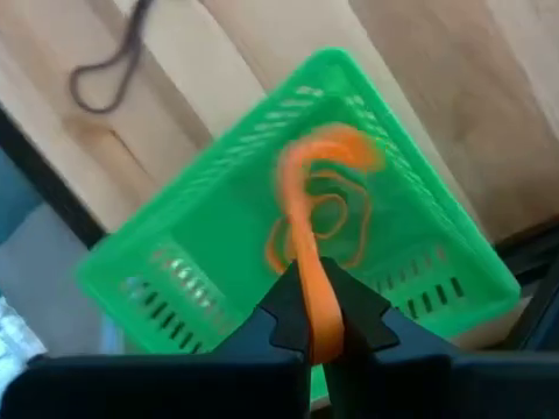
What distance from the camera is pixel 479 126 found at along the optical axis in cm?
16.7

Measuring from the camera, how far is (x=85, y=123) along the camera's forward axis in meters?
0.207

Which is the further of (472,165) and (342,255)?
(342,255)

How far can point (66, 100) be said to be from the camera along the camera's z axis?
20.3 centimetres

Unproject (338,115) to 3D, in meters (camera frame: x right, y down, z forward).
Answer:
(0.027, -0.043, 0.175)

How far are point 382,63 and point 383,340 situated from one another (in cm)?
13.8

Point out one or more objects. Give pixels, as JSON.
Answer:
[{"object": "orange rubber band", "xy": [308, 251]}]

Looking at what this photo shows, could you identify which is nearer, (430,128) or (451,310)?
(451,310)

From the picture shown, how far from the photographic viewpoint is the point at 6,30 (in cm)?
19.6

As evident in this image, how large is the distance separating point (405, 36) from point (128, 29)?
130 mm

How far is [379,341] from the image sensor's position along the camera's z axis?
0.201 feet

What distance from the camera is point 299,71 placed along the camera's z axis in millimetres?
120

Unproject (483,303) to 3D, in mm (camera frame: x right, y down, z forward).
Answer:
(77, 35, 140)

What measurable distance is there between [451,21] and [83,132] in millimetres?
191

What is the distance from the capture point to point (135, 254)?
0.638ft

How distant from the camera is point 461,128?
0.168 m

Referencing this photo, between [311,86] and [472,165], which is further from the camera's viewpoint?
[472,165]

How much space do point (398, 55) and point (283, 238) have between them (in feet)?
0.340
